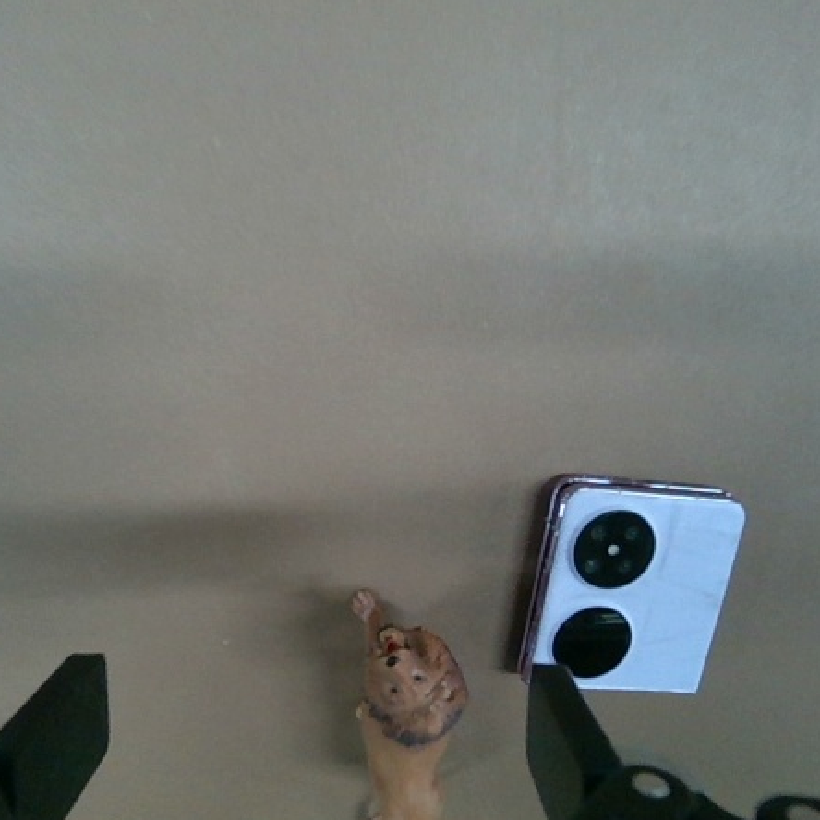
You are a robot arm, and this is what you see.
A gripper closing on the phone needs an opening of about 74 mm.
Along the camera's viewing axis, the phone is 264 mm out.
